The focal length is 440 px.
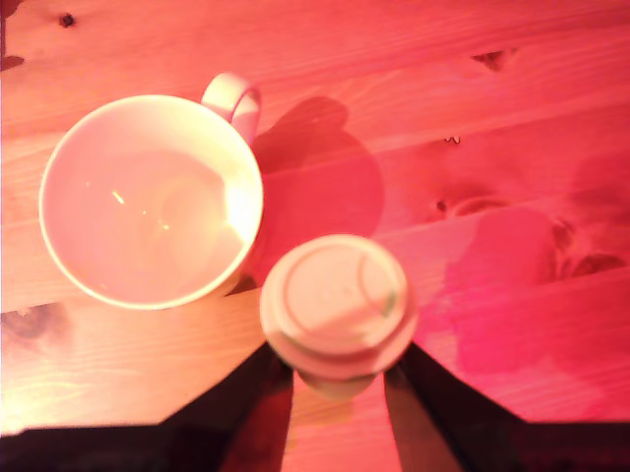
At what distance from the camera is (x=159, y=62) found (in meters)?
0.252

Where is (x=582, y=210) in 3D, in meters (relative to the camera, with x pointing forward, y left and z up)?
(0.245, -0.145, 0.016)

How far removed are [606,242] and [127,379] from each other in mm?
263

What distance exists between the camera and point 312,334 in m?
0.089

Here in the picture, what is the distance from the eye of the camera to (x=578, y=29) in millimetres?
261

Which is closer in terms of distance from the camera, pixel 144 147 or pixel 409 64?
pixel 144 147

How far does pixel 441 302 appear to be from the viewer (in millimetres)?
235

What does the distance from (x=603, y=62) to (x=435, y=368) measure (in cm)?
25.1

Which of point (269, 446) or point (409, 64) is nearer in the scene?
point (269, 446)

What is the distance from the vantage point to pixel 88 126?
0.165 metres

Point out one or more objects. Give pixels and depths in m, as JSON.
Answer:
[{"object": "coffee capsule", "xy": [337, 306], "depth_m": 0.091}]

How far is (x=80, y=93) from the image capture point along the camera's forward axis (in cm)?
24.8

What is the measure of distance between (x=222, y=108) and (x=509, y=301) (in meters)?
0.174

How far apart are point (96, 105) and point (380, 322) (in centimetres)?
22.7

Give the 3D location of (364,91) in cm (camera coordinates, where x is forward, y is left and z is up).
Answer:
(25.2, -2.6, 8.4)

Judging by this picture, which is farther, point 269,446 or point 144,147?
point 144,147

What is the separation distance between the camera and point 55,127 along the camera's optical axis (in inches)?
9.62

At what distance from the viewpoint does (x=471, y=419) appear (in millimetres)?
76
